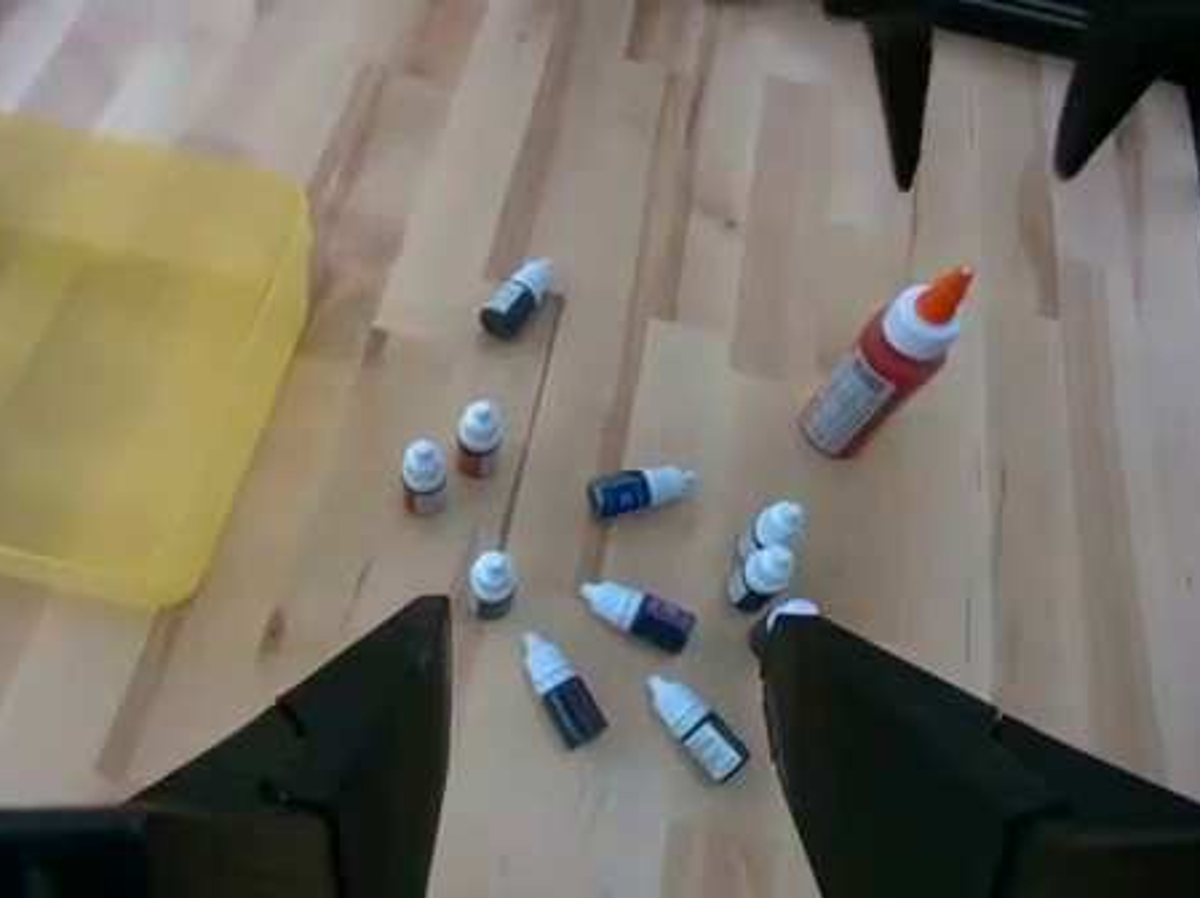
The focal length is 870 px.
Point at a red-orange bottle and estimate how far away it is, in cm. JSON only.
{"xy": [896, 356], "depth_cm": 34.6}
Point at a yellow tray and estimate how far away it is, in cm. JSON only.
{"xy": [46, 386], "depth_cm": 38.9}
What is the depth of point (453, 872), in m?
0.323
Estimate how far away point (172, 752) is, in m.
0.331
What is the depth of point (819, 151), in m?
0.502
